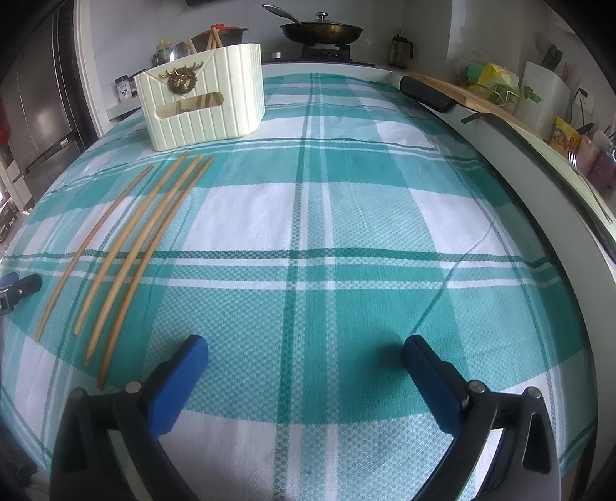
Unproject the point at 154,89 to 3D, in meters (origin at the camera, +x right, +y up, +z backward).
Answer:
(-0.185, 0.217, -0.184)

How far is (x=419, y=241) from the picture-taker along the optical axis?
151 mm

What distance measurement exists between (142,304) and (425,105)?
560mm

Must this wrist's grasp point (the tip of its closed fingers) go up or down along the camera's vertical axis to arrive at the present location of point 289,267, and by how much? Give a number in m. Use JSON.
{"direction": "up", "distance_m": 0.036}

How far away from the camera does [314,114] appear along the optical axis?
0.302m

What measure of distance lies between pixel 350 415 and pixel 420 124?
1.366 ft

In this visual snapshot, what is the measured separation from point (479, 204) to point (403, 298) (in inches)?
5.97

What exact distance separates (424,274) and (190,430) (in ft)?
0.515

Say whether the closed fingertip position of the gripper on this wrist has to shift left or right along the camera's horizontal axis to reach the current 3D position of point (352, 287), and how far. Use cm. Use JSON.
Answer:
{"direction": "right", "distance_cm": 2.6}

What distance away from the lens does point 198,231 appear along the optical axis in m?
0.159

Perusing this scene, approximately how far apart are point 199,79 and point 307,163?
17.1 centimetres

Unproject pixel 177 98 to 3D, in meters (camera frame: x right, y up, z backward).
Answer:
(-0.154, 0.205, -0.202)

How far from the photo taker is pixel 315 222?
162 millimetres

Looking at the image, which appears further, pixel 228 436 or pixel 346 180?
pixel 346 180

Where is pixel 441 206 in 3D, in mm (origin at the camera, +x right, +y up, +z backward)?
(119, 52, -176)

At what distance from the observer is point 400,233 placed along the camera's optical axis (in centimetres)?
15.6

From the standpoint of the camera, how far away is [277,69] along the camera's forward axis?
519 mm

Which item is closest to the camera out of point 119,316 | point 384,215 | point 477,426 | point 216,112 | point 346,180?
point 477,426

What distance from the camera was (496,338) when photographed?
0.345 feet

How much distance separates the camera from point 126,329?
111 mm

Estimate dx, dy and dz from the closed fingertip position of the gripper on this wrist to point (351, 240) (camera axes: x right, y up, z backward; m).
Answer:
(0.029, 0.053, -0.022)

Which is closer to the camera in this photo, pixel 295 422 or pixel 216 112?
pixel 295 422

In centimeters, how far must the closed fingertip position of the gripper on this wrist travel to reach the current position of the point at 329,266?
4.0

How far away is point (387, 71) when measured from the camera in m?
0.500

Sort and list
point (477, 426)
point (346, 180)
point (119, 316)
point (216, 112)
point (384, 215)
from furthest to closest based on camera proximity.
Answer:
point (216, 112)
point (346, 180)
point (384, 215)
point (119, 316)
point (477, 426)

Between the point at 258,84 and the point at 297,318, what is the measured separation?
309 millimetres

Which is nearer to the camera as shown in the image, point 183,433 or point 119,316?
point 183,433
